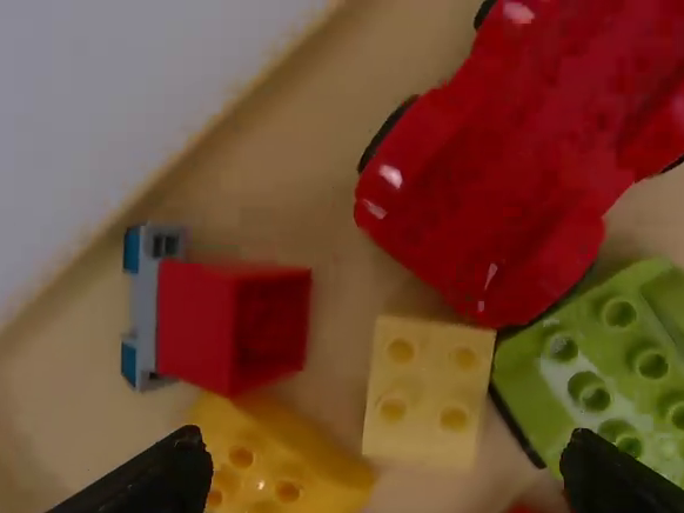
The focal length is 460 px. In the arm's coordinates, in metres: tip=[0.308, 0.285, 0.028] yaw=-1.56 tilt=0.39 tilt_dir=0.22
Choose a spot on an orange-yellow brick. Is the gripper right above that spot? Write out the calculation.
Orange-yellow brick: at (281, 475)
Spot straight below the gripper: (394, 401)
Gap right in the image ≈ -0.033 m
Gap up in the image ≈ -0.024 m
Image right, in the arm's axes = (cos(yaw), sin(yaw)) = (cos(-1.56), sin(-1.56)) = (0.011, -1.000)
Image up, in the arm's axes = (-sin(yaw), cos(yaw)) = (1.000, 0.011)
Move = gap right * image right + gap up * image up = -0.033 * (0.011, -1.000) + (-0.024) * (1.000, 0.011) = (-0.024, 0.033) m
Goal = tip + move = (0.308, 0.285) + (-0.024, 0.033) = (0.284, 0.318) m
Distance to move = sqrt((-0.024)^2 + 0.033^2) = 0.041 m
Lined up (within 0.02 m)? 0.041 >= 0.02, so no
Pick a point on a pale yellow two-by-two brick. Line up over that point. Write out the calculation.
Pale yellow two-by-two brick: at (428, 391)
Spot straight below the gripper: (394, 401)
Gap right in the image ≈ 0.010 m
Gap up in the image ≈ 0.003 m
Image right, in the arm's axes = (cos(yaw), sin(yaw)) = (cos(-1.56), sin(-1.56)) = (0.011, -1.000)
Image up, in the arm's axes = (-sin(yaw), cos(yaw)) = (1.000, 0.011)
Move = gap right * image right + gap up * image up = 0.010 * (0.011, -1.000) + 0.003 * (1.000, 0.011) = (0.003, -0.010) m
Goal = tip + move = (0.308, 0.285) + (0.003, -0.010) = (0.311, 0.275) m
Distance to move = sqrt(0.003^2 + (-0.010)^2) = 0.010 m
Lined up before the move (within 0.02 m)? 0.010 < 0.02, so yes
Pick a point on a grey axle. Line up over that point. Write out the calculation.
Grey axle: at (147, 308)
Spot straight below the gripper: (394, 401)
Gap right in the image ≈ -0.072 m
Gap up in the image ≈ 0.026 m
Image right, in the arm's axes = (cos(yaw), sin(yaw)) = (cos(-1.56), sin(-1.56)) = (0.011, -1.000)
Image up, in the arm's axes = (-sin(yaw), cos(yaw)) = (1.000, 0.011)
Move = gap right * image right + gap up * image up = -0.072 * (0.011, -1.000) + 0.026 * (1.000, 0.011) = (0.025, 0.072) m
Goal = tip + move = (0.308, 0.285) + (0.025, 0.072) = (0.333, 0.357) m
Distance to move = sqrt(0.025^2 + 0.072^2) = 0.076 m
Lined up before the move (within 0.02 m)? 0.076 >= 0.02, so no
